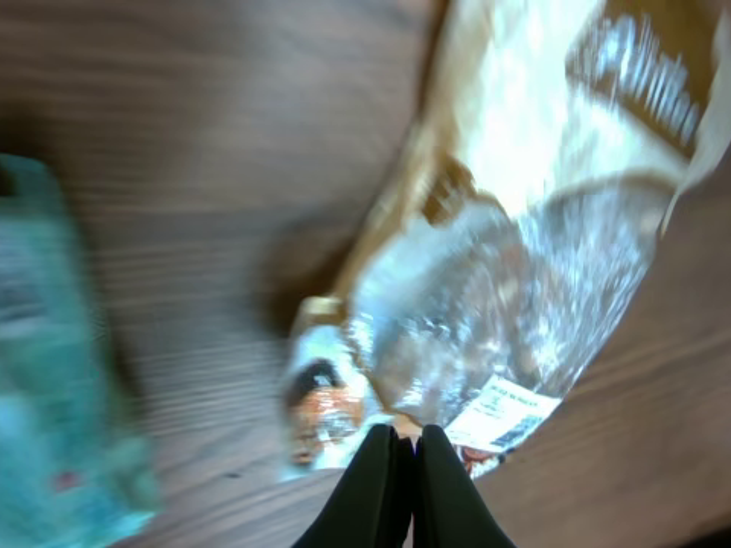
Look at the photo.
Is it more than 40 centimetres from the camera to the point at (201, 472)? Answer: No.
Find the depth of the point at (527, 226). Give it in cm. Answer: 17.2 centimetres.
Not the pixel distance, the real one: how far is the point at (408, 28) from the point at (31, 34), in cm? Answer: 10.7 centimetres.
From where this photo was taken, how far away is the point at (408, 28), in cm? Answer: 16.1 centimetres.
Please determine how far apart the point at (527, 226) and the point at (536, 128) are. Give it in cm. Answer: 3.3 centimetres.
